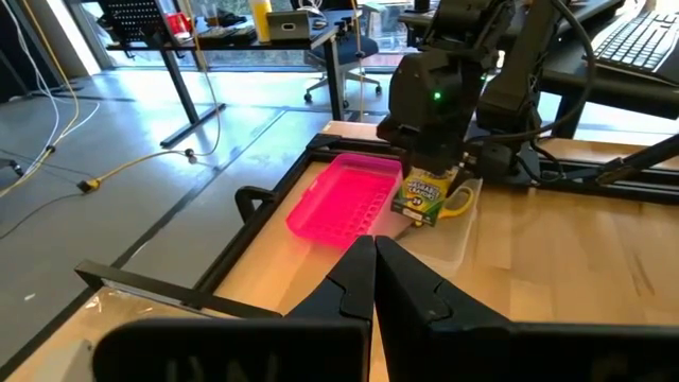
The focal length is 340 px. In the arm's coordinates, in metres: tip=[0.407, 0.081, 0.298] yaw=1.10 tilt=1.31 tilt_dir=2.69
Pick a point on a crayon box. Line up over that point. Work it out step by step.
Crayon box: at (423, 198)
Where the gripper would land: below the picture
Error right in the picture ≈ 0.091 m
Error up in the picture ≈ 0.335 m
Picture right, in the arm's axes = (cos(yaw), sin(yaw)) = (cos(1.10), sin(1.10)) = (0.454, 0.891)
Picture up, in the arm's axes = (-sin(yaw), cos(yaw)) = (-0.891, 0.454)
Move = error right × picture right + error up × picture up = 0.091 × (0.454, 0.891) + 0.335 × (-0.891, 0.454) = (-0.257, 0.233) m
Goal = tip + move = (0.407, 0.081) + (-0.257, 0.233) = (0.150, 0.314) m
Distance to move = √((-0.257)² + 0.233²) = 0.347 m
Lined up before moving (within 0.02 m)? 0.347 ≥ 0.02, so no
